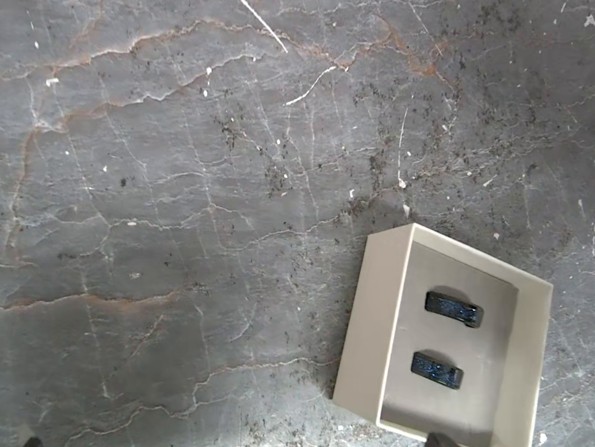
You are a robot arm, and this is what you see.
- Along the viewing direction, how far away is the lift-off lid box at pixel (369, 335)?
- roughly 6.3 in
- I need to know which of the spot at pixel (555, 70) and the spot at pixel (255, 415) is farther from the camera.
- the spot at pixel (555, 70)
- How distant is the spot at pixel (555, 70) from the lift-off lid box at pixel (369, 335)?
- roughly 7.8 in
- What distance separates the spot at pixel (557, 201) from the camera?
- roughly 9.4 in
- Which object has the greater depth, the spot at pixel (434, 172) or the spot at pixel (529, 11)?
- the spot at pixel (529, 11)
- How far off is the spot at pixel (590, 52) from whoever took this picture?
- roughly 10.8 in
